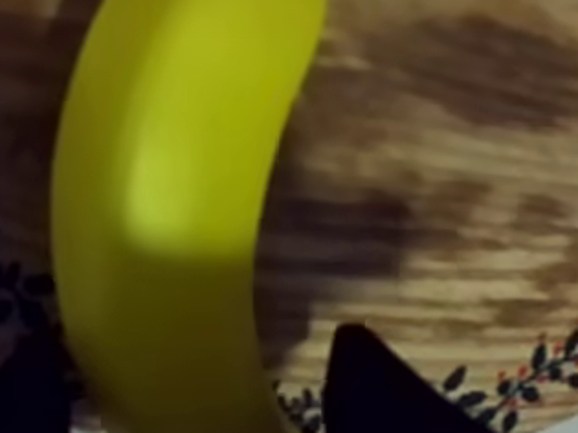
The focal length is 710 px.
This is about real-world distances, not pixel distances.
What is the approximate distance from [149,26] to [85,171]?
0.026 metres

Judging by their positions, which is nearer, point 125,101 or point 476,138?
point 125,101

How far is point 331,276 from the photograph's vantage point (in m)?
0.163

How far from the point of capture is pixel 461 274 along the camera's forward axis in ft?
0.569

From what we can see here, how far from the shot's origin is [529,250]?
0.176m

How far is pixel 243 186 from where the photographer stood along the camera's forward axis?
0.381 feet

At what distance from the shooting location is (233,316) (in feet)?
0.402

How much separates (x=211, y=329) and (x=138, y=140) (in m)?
0.036

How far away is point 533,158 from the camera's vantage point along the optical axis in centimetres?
16.6

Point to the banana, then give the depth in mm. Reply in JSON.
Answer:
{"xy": [169, 197], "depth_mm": 110}

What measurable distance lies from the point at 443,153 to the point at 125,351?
84mm

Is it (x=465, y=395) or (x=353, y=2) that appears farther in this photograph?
(x=465, y=395)

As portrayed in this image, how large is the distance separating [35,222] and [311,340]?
0.070 meters

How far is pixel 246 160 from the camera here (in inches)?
4.53

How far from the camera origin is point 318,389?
0.573ft

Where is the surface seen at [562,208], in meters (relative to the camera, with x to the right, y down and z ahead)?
(0.071, -0.002, 0.173)

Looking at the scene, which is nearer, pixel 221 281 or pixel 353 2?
pixel 221 281

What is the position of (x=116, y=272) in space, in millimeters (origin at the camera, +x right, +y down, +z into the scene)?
(-28, 9, 113)
